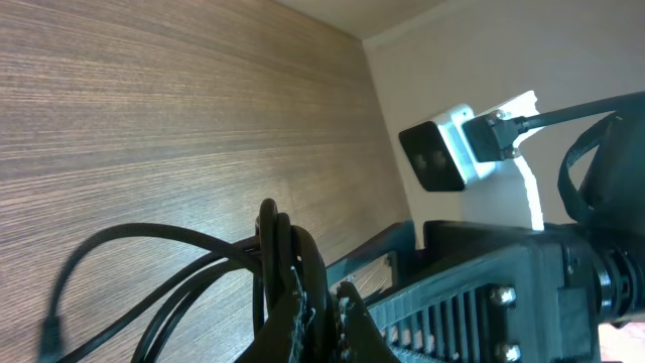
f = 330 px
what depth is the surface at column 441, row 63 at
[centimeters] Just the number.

75.1

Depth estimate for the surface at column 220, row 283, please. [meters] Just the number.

0.336

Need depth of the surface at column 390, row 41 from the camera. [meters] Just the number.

0.800

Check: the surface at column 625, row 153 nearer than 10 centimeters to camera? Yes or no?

no

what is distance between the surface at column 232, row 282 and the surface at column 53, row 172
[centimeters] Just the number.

18.8

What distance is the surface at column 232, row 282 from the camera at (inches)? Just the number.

13.7

